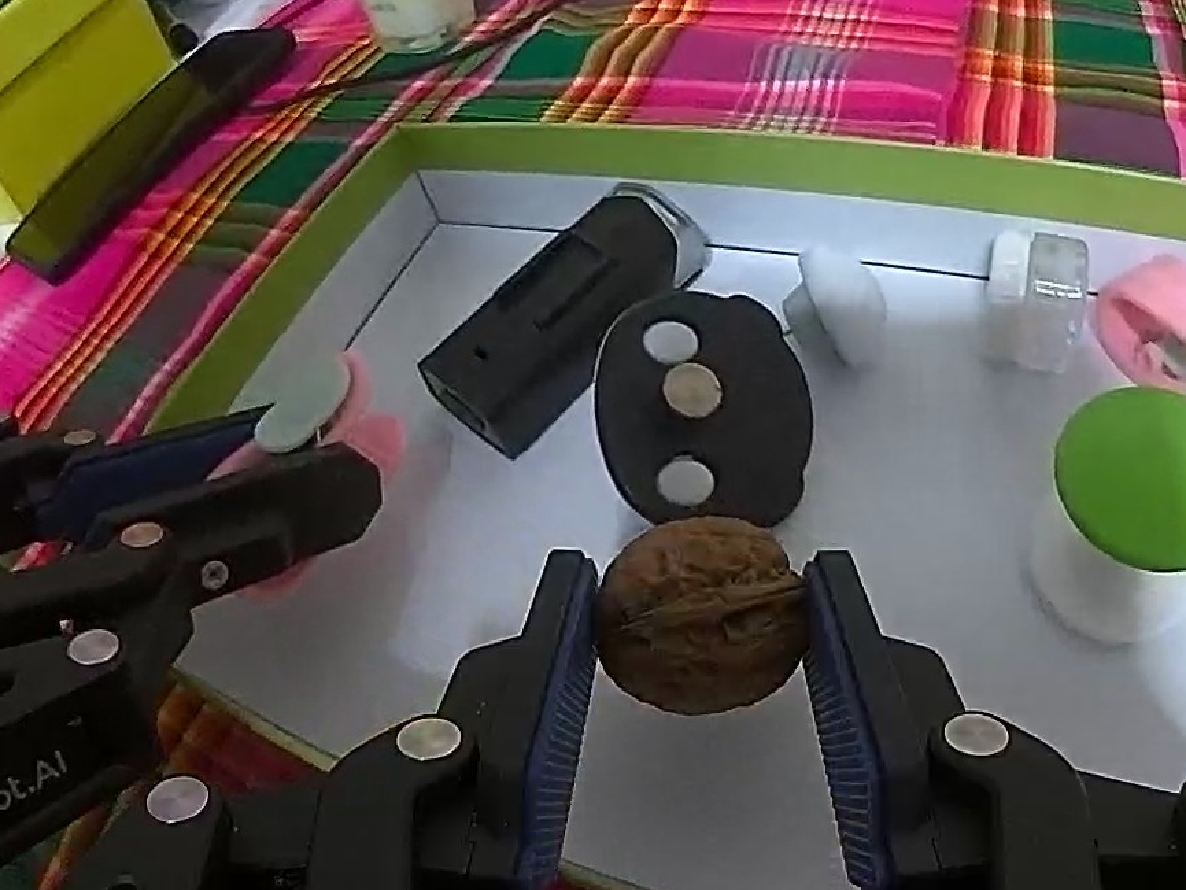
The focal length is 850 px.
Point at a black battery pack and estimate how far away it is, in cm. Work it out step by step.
Pixel: (545, 321)
Edges: (459, 420), (674, 206)
Apparent size = sqrt((674 - 459)**2 + (420 - 206)**2) = 303 px
Real size ~ 6.7 cm
Depth = focal length * real size / apparent size = 850 * 6.7 / 303 = 18.8 cm
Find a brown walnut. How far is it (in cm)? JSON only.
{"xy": [699, 627], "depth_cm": 10.8}
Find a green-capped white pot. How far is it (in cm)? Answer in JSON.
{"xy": [1142, 513], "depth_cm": 11.1}
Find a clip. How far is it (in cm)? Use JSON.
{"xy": [305, 413], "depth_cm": 14.4}
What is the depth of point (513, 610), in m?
0.153
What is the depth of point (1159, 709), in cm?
11.8
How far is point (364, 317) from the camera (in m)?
0.211
